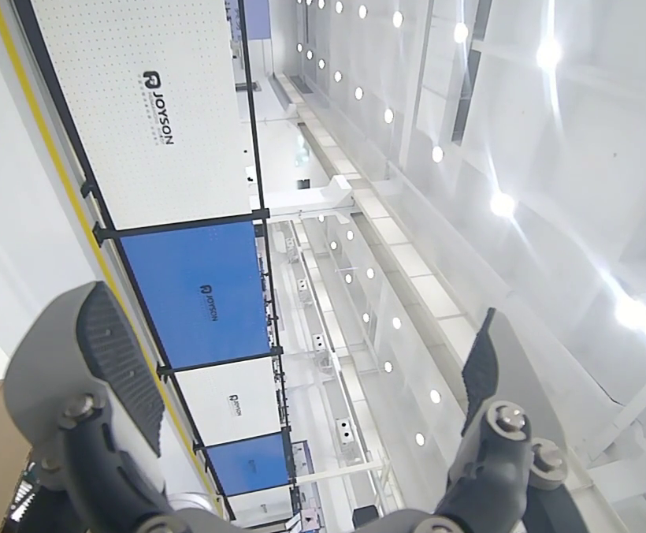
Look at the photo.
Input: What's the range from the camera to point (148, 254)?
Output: 2.7 m
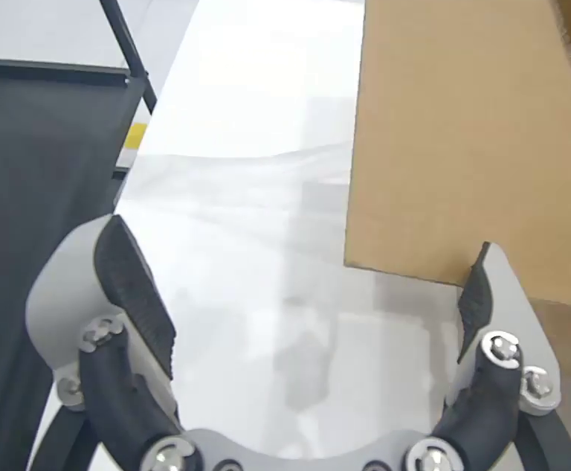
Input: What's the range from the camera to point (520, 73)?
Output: 0.2 m
